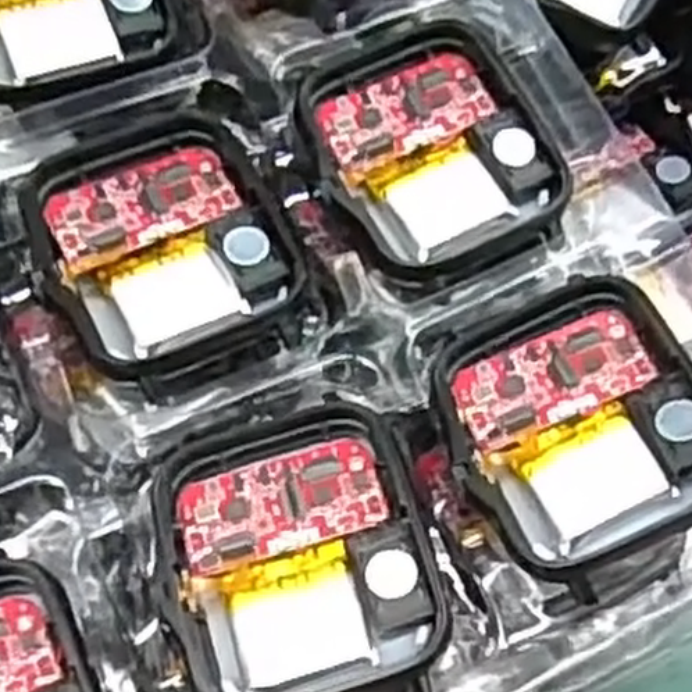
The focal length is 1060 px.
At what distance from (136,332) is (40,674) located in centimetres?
5.4

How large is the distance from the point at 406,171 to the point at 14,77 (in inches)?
2.70

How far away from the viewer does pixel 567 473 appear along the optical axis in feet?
0.519

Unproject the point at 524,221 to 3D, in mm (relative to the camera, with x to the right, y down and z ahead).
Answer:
(30, -21, 182)

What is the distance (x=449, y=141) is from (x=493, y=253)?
0.89 inches

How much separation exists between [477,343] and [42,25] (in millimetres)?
94

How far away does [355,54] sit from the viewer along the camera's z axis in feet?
0.632

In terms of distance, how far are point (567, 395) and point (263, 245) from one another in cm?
5.4

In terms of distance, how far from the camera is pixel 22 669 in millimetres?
145

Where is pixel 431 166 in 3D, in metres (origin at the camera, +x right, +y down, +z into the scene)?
(0.015, -0.031, 0.187)

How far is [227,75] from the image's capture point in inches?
7.66

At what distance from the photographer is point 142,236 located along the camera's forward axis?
0.579ft

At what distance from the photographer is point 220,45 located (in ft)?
0.640

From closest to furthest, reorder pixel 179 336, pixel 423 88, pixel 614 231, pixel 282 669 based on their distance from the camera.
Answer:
pixel 282 669
pixel 179 336
pixel 423 88
pixel 614 231

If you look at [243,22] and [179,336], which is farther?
[243,22]

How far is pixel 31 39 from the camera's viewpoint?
193 millimetres

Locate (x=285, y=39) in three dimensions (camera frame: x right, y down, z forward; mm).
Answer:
(-10, -53, 193)

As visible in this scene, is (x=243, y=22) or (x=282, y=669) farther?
(x=243, y=22)

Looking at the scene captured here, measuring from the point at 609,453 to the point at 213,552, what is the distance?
6.1 cm

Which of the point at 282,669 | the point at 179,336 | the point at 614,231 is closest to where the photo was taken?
the point at 282,669

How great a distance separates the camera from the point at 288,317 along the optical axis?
0.170 m

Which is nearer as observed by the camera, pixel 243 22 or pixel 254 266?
pixel 254 266

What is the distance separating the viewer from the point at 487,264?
179mm
